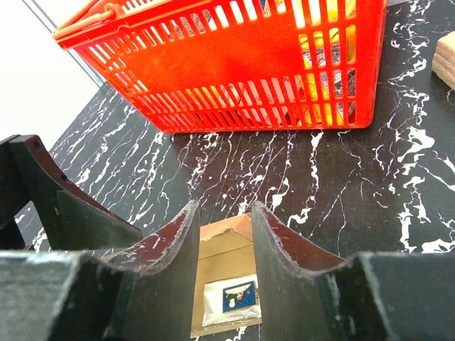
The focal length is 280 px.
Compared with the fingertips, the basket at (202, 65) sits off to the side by 3.2 centimeters to the left.
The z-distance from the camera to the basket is 35.8 centimeters.
